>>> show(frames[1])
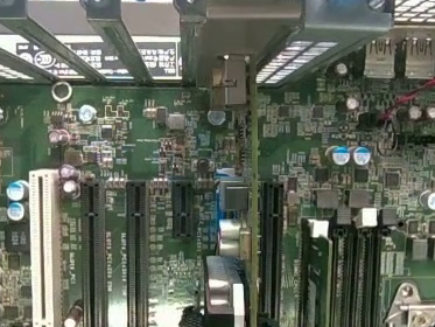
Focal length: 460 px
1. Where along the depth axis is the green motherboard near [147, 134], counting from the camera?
Maybe 20.9 cm.
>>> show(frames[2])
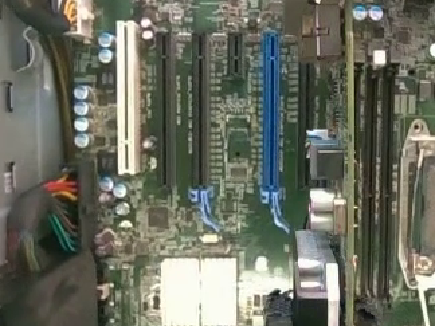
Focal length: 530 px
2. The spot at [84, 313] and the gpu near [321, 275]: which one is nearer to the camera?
The gpu near [321, 275] is closer.
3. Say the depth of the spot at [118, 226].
Estimated at 32.6 cm.
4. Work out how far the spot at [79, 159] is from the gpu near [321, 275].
They're about 21.3 cm apart.
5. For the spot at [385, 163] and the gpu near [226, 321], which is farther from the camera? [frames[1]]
Probably the spot at [385, 163].
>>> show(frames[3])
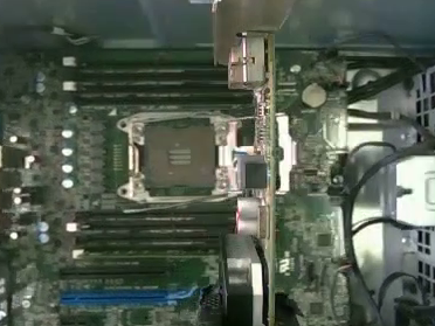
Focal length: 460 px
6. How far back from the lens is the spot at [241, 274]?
Depth: 13.2 cm.
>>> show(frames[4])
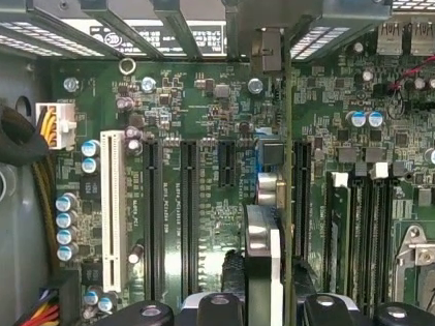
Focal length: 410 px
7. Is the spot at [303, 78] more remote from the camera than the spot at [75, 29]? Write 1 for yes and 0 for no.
1
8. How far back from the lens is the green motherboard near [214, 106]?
22.4 cm, roughly.
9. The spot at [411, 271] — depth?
About 23.0 cm.
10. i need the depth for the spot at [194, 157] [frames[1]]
It's 21.1 cm away.
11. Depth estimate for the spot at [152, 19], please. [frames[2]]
It's roughly 31.2 cm from the lens.
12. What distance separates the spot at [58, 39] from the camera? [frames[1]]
12.7 cm, roughly.
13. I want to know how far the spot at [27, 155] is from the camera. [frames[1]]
It's roughly 20.5 cm from the lens.
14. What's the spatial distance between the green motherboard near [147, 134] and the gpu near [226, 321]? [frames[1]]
Around 10.7 cm.
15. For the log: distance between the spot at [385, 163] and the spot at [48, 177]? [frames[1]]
I get 15.3 cm.
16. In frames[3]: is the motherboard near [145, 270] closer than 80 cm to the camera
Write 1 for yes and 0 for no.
1
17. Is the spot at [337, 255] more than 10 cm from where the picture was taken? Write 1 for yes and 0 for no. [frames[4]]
1
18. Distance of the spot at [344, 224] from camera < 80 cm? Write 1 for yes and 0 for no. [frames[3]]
1
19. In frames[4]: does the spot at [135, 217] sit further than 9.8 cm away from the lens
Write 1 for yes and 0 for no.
1
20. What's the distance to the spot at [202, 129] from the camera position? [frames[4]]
Maybe 22.5 cm.
